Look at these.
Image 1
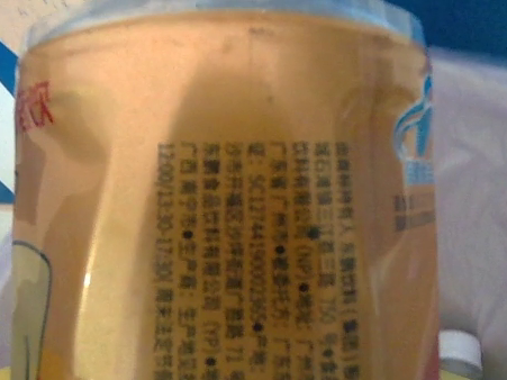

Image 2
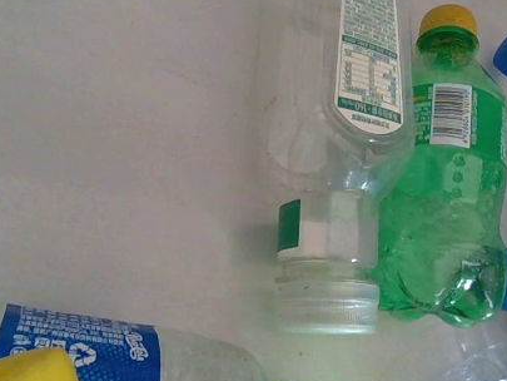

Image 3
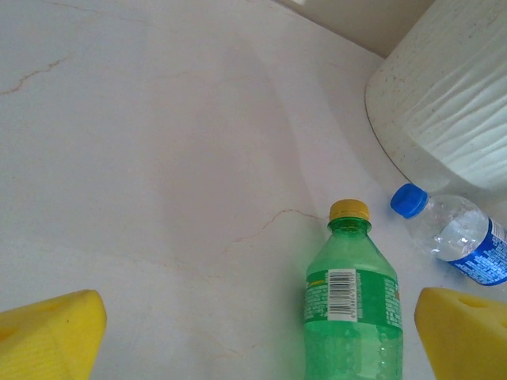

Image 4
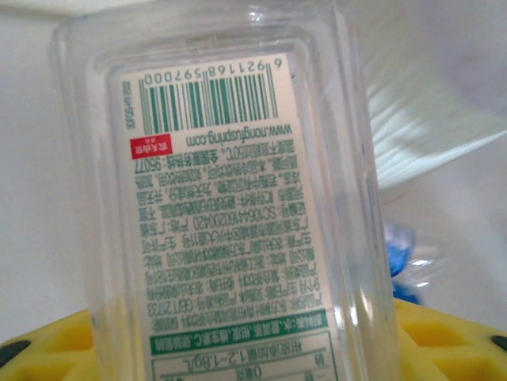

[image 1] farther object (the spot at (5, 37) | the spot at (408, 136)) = the spot at (5, 37)
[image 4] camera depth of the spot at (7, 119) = 30.2 cm
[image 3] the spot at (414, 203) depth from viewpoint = 28.3 cm
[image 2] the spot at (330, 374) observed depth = 21.3 cm
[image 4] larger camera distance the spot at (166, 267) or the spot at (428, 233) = the spot at (428, 233)
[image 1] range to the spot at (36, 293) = 5.5 cm
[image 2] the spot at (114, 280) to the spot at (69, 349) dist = 5.5 cm
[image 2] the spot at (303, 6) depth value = 19.9 cm
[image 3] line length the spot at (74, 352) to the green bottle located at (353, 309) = 14.2 cm
